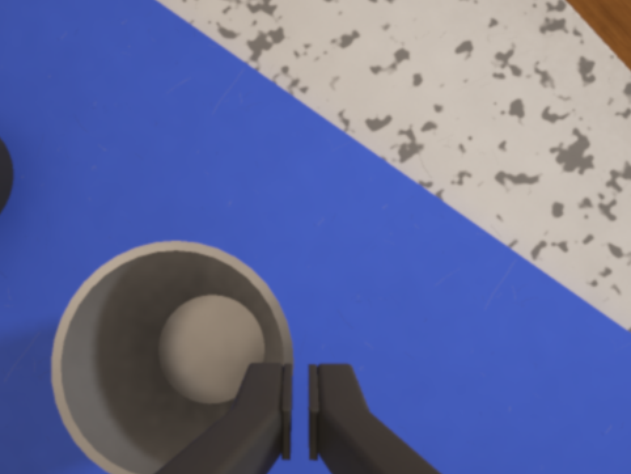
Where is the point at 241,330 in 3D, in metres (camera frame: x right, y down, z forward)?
(-0.033, 0.041, 0.290)

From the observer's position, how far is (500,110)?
1.021 ft

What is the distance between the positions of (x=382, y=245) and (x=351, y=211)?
21 mm

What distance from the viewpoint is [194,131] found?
0.305 meters

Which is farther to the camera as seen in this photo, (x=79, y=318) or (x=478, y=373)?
(x=478, y=373)

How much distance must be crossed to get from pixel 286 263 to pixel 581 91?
16.2 centimetres

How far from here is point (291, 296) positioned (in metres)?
0.296

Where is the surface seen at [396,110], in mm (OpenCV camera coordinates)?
(38, -60, 310)

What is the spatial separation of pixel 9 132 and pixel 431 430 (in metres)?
0.237

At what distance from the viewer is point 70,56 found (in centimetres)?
30.8

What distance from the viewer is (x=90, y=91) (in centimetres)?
30.7

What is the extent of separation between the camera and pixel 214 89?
30.8 cm

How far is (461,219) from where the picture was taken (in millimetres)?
302

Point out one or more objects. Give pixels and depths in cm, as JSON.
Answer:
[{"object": "cup", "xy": [160, 352], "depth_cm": 28.8}]

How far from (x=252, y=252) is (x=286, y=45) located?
102mm

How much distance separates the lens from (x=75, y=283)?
295 mm
